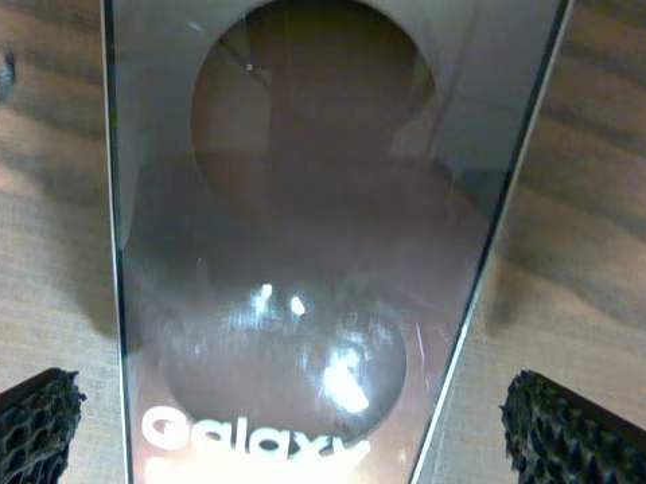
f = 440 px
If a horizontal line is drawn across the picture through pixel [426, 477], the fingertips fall above it.
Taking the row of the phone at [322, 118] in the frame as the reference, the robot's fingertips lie below it.
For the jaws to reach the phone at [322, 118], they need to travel 6 mm right, 56 mm up and 18 mm forward.
